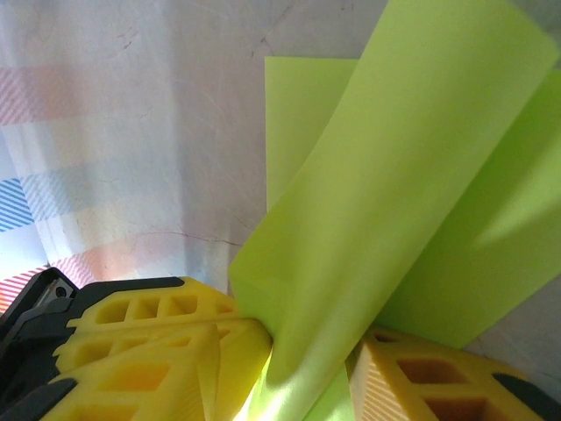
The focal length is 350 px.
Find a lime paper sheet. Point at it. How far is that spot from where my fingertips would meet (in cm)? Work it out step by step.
Where the fingertips would meet: pixel (282, 341), depth ≈ 9.3 cm
Lime paper sheet: pixel (444, 76), depth ≈ 5.2 cm
Ahead = object depth - fingertip depth = 5.2 - 9.3 = -4.1 cm
Right of the fingertips ≈ 2.4 cm
Down from the fingertips ≈ -5.6 cm
Distance = √(ahead² + right² + down²) = √((-4.1)² + 2.4² + (-5.6)²) = 7.3 cm
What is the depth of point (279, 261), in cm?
9.4
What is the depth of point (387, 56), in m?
0.06
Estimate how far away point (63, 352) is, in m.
0.11
